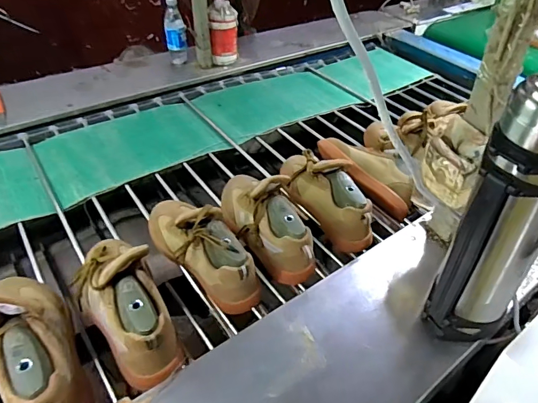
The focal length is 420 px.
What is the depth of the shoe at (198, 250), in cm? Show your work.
Edge pixels: (158, 202), (259, 301)
Physical span across the view ≈ 24.5 cm
Apparent span = √((259 - 158)² + (301 - 202)²) = 141 px
Depth = focal length × physical span / apparent span = 420 × 24.5 / 141 = 73.0 cm
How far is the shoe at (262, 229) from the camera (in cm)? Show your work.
Edge pixels: (246, 175), (293, 285)
Physical span across the view ≈ 23.0 cm
Apparent span = √((293 - 246)² + (285 - 175)²) = 120 px
Depth = focal length × physical span / apparent span = 420 × 23.0 / 120 = 80.5 cm
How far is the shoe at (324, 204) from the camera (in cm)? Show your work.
Edge pixels: (292, 155), (369, 246)
Physical span across the view ≈ 24.6 cm
Apparent span = √((369 - 292)² + (246 - 155)²) = 119 px
Depth = focal length × physical span / apparent span = 420 × 24.6 / 119 = 86.8 cm
